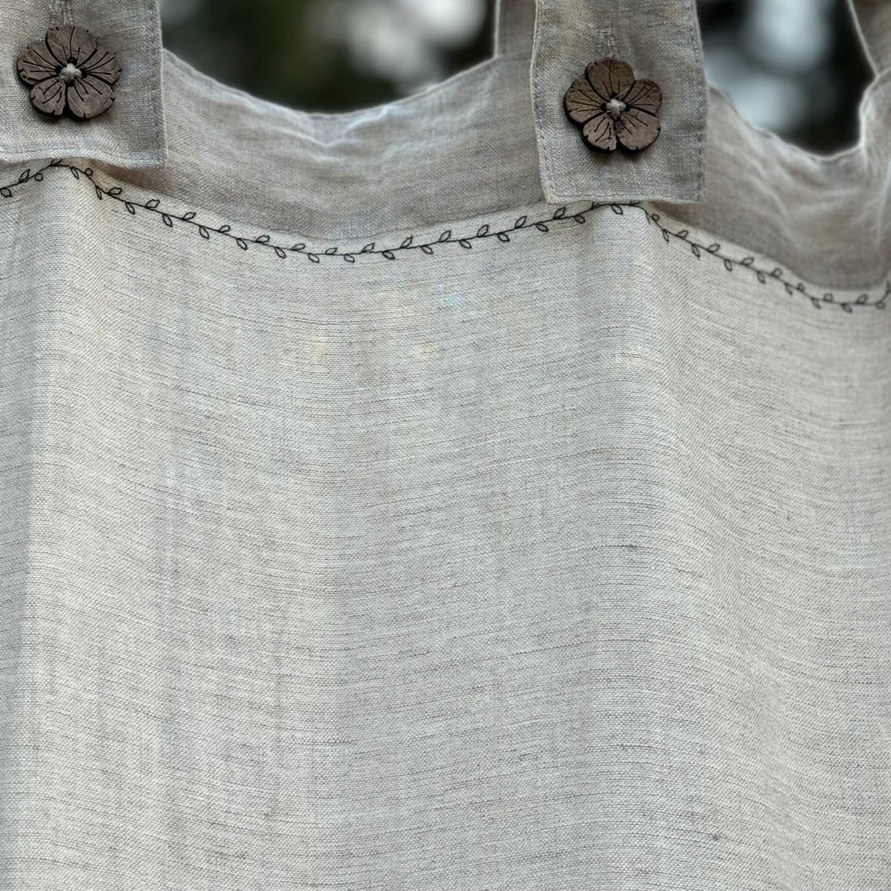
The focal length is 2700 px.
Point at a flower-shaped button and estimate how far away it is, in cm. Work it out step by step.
Pixel: (69, 73)
Edges: (19, 53), (113, 92)
Apparent size = √((113 - 19)² + (92 - 53)²) = 102 px
Physical size ≈ 3.1 cm
Distance from the camera = focal length × physical size / apparent size = 2700 × 3.1 / 102 = 82.1 cm
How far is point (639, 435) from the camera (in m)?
0.806
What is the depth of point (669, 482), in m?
0.803
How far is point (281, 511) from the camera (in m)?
0.818
